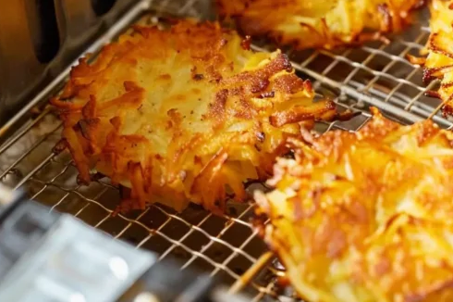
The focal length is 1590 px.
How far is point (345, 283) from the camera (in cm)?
41.9
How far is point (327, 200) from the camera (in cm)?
43.0
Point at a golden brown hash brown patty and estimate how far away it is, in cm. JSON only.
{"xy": [184, 113], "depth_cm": 47.6}
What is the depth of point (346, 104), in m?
0.496
